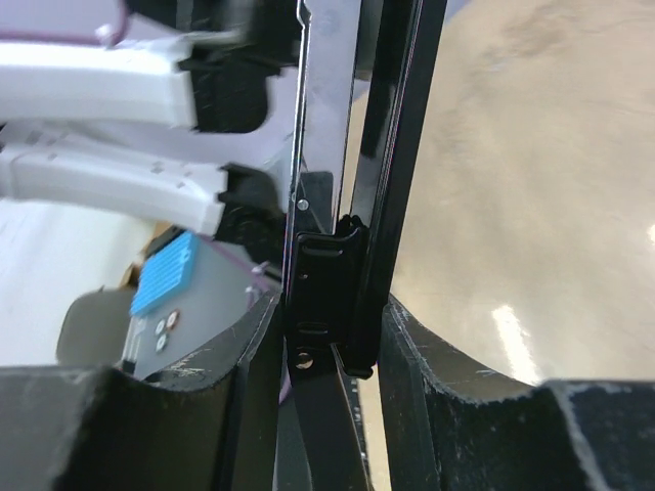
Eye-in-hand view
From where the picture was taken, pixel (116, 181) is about 37 cm away.
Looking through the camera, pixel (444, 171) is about 43 cm away.
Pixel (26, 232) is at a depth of 197 cm.
